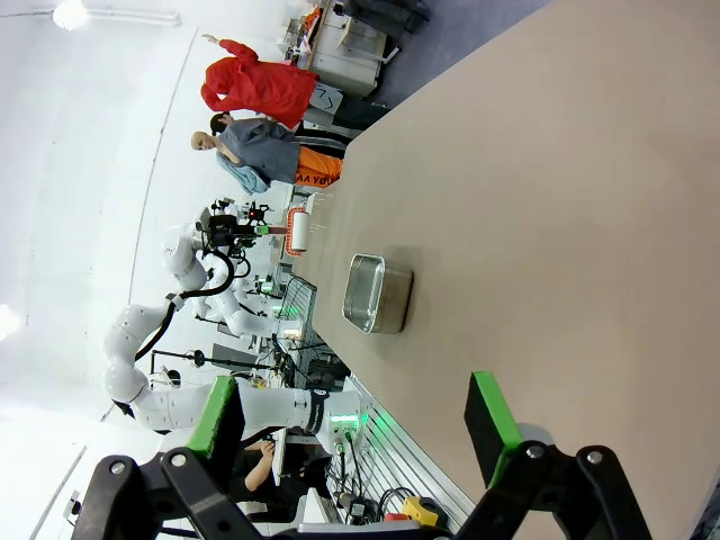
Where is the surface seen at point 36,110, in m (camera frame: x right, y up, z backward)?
(-3.651, 1.863, -3.259)

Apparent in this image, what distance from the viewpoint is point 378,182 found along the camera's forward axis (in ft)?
2.972

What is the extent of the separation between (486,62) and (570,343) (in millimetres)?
428

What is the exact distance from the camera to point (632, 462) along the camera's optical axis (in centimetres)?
23.2

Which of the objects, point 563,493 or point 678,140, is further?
point 678,140

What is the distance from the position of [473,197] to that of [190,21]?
4808 millimetres

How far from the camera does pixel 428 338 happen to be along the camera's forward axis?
0.571 m

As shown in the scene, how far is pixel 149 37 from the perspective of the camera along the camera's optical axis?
11.981 ft

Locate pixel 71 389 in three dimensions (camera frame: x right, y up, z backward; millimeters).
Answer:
(-3396, -1326, -3809)

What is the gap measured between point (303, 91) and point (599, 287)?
3099 millimetres

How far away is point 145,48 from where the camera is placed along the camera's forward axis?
12.008 ft

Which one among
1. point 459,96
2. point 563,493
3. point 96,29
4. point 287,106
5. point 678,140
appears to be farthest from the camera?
point 96,29

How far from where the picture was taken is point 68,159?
11.542 feet

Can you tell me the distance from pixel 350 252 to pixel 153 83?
13.532 feet

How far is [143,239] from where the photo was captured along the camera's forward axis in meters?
3.967

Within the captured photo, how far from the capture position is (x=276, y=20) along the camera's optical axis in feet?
13.437

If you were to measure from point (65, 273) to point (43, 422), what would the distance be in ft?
5.700

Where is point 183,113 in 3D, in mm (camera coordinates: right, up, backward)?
(-1940, 1787, -3939)

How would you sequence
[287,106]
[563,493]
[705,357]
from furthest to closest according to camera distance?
[287,106]
[705,357]
[563,493]

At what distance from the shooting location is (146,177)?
3.893m

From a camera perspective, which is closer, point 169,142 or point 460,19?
point 460,19

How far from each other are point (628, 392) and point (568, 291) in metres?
0.112

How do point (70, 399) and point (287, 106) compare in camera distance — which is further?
point (70, 399)
